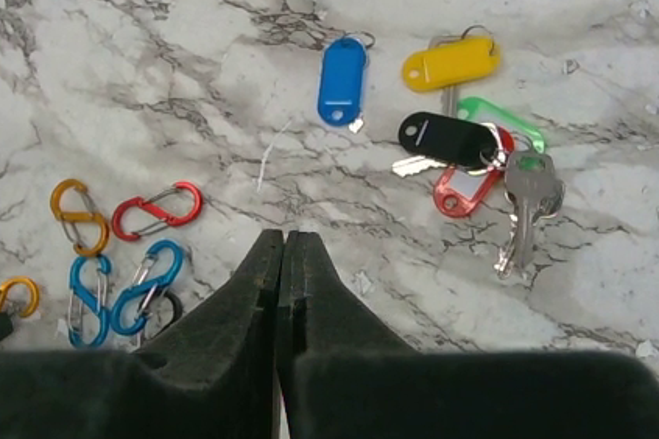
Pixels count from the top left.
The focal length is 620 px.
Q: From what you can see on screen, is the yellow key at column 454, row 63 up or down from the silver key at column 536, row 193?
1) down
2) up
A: 2
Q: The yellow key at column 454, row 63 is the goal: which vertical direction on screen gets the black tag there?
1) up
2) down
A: 1
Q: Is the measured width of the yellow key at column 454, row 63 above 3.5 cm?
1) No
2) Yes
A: 1
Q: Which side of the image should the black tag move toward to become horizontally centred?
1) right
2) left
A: 2
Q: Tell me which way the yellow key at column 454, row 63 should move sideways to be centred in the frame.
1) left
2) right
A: 1
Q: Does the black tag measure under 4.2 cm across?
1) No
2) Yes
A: 2
